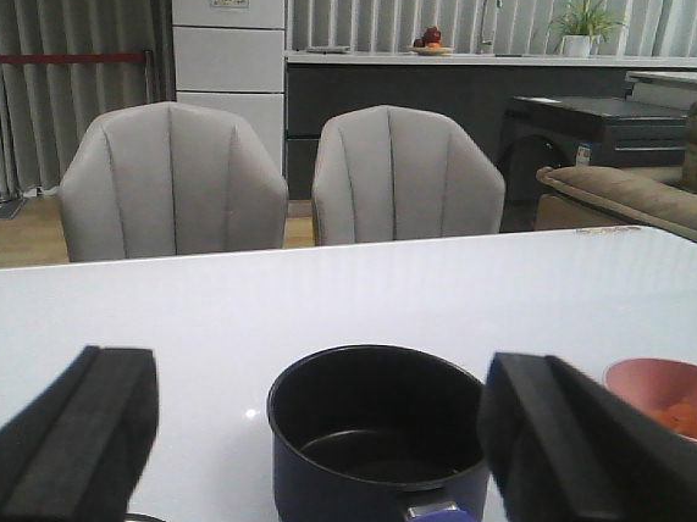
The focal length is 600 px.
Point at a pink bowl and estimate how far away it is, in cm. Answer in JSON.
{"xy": [651, 382], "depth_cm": 54.3}
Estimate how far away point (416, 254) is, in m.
0.979
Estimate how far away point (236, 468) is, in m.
0.495
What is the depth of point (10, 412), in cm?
55.8
